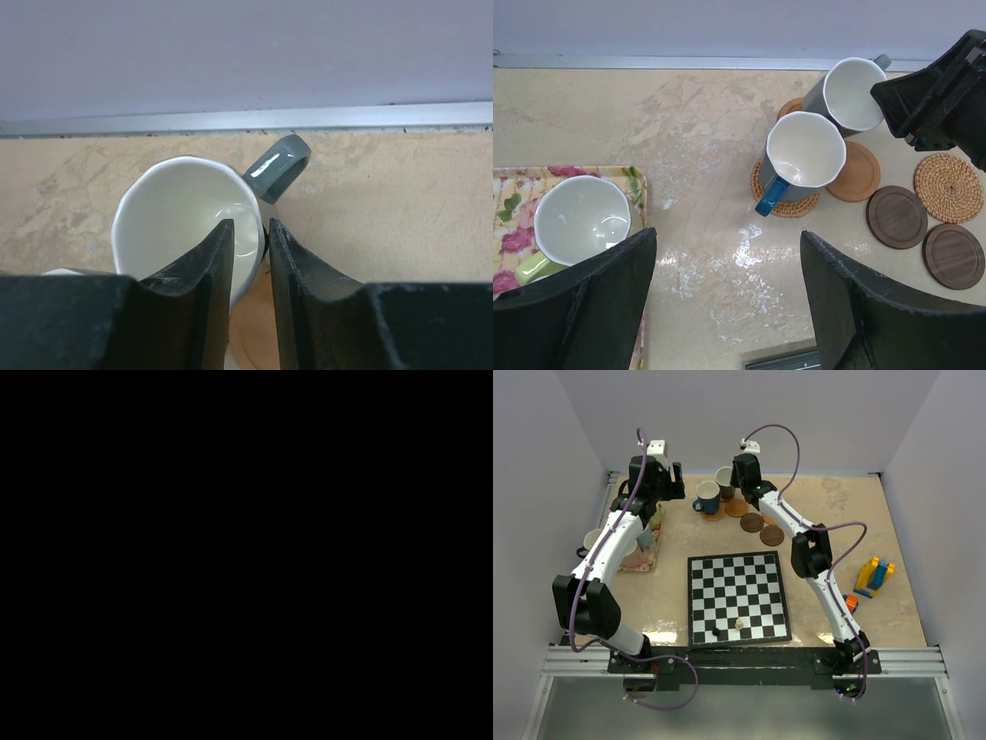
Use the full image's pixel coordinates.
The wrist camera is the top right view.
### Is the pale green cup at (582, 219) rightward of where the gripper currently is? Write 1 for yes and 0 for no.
0

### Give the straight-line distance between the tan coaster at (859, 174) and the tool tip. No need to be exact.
33 cm

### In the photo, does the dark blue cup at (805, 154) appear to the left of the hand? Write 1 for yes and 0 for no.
0

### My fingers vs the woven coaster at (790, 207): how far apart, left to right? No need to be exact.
Right by 7 cm

